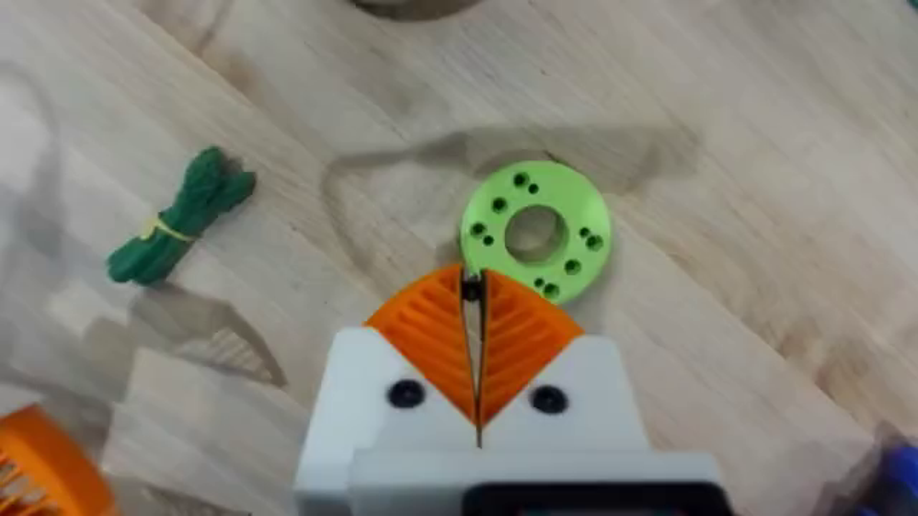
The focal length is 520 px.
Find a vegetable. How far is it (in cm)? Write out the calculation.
Position in the image: (181, 215)
Edge pixels: (131, 281), (236, 160)
Apparent size = √((236 - 131)² + (281 - 160)²) = 160 px
True size ≈ 9.4 cm
Depth = focal length × true size / apparent size = 520 × 9.4 / 160 = 30.6 cm
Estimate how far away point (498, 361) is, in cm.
15.9
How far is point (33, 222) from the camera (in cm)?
32.4
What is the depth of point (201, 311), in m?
0.335
